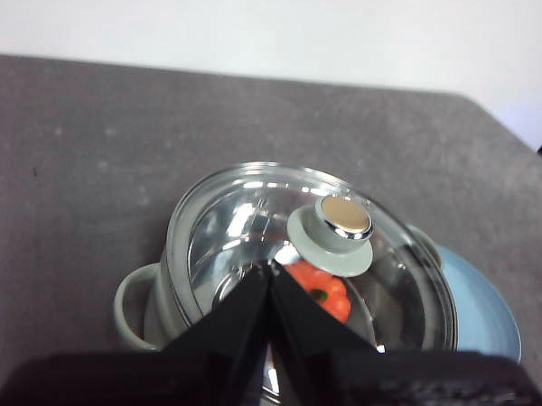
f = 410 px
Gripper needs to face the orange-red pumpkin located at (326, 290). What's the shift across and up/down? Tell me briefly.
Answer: Just 4.8 centimeters to the right and 12.5 centimeters down.
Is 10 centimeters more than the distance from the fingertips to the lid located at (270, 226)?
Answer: No
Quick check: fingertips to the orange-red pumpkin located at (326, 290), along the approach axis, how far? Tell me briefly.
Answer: Around 17.2 centimeters to go.
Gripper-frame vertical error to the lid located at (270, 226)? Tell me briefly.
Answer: It's 10.6 centimeters down.
